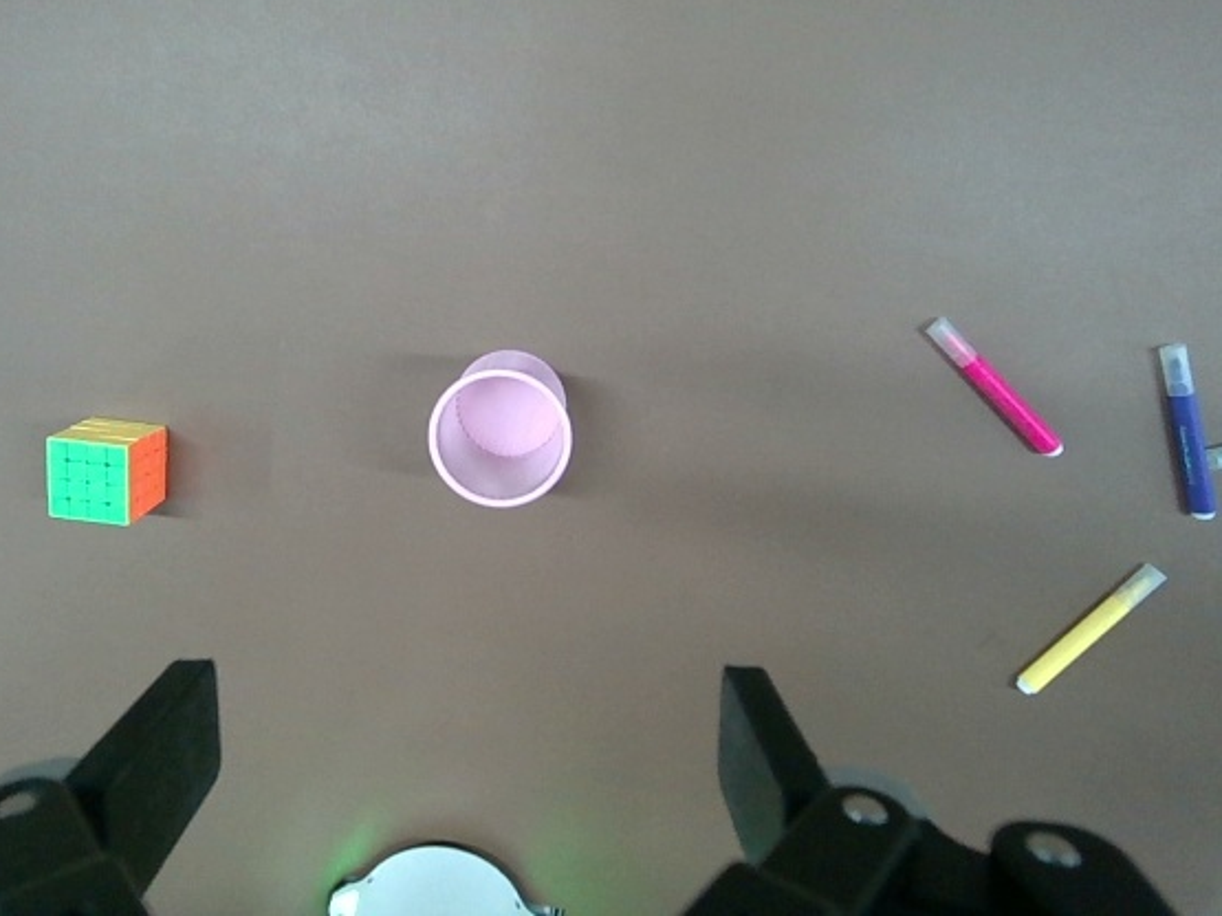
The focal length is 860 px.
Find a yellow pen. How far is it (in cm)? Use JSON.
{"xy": [1146, 580], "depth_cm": 62.6}
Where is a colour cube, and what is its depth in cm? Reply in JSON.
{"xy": [104, 463], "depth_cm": 59.5}
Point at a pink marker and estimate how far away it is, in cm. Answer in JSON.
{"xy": [998, 393], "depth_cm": 60.1}
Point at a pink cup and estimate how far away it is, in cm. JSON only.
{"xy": [500, 426], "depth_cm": 62.8}
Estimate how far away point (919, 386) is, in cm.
61.0
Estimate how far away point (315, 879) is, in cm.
72.2
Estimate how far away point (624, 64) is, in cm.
57.6
